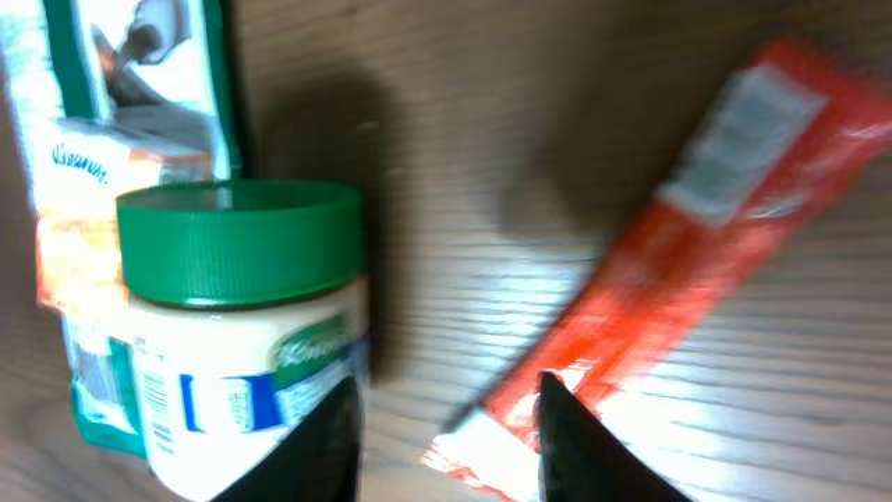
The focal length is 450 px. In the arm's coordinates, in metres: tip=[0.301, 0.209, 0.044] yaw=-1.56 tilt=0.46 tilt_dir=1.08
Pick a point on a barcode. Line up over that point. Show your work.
Barcode: at (154, 381)
Spot straight below the gripper: (511, 324)
Gap right in the picture: about -0.075 m
Gap up in the picture: about -0.003 m
Picture right, in the arm's axes = (cos(yaw), sin(yaw)) = (cos(-1.56), sin(-1.56)) = (0.011, -1.000)
Picture up, in the arm's axes = (-sin(yaw), cos(yaw)) = (1.000, 0.011)
Move = gap right * picture right + gap up * picture up = -0.075 * (0.011, -1.000) + (-0.003) * (1.000, 0.011) = (-0.004, 0.075) m
New position = tip + move = (0.301, 0.209) + (-0.004, 0.075) = (0.297, 0.284) m
Distance to move = sqrt((-0.004)^2 + 0.075^2) = 0.075 m
Lined up already (within 0.02 m)? 0.075 >= 0.02, so no
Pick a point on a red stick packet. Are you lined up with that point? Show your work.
Red stick packet: at (797, 126)
Spot straight below the gripper: (511, 324)
Gap right in the picture: about 0.067 m
Gap up in the picture: about 0.060 m
Picture right, in the arm's axes = (cos(yaw), sin(yaw)) = (cos(-1.56), sin(-1.56)) = (0.011, -1.000)
Picture up, in the arm's axes = (-sin(yaw), cos(yaw)) = (1.000, 0.011)
Move = gap right * picture right + gap up * picture up = 0.067 * (0.011, -1.000) + 0.060 * (1.000, 0.011) = (0.061, -0.066) m
New position = tip + move = (0.301, 0.209) + (0.061, -0.066) = (0.362, 0.143) m
Distance to move = sqrt(0.061^2 + (-0.066)^2) = 0.090 m
Lined up (within 0.02 m)? 0.090 >= 0.02, so no
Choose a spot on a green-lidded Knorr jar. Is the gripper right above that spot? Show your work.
Green-lidded Knorr jar: at (243, 257)
Spot straight below the gripper: (511, 324)
Gap right in the picture: about -0.050 m
Gap up in the picture: about 0.030 m
Picture right, in the arm's axes = (cos(yaw), sin(yaw)) = (cos(-1.56), sin(-1.56)) = (0.011, -1.000)
Picture up, in the arm's axes = (-sin(yaw), cos(yaw)) = (1.000, 0.011)
Move = gap right * picture right + gap up * picture up = -0.050 * (0.011, -1.000) + 0.030 * (1.000, 0.011) = (0.029, 0.050) m
New position = tip + move = (0.301, 0.209) + (0.029, 0.050) = (0.330, 0.259) m
Distance to move = sqrt(0.029^2 + 0.050^2) = 0.058 m
Lined up (within 0.02 m)? 0.058 >= 0.02, so no
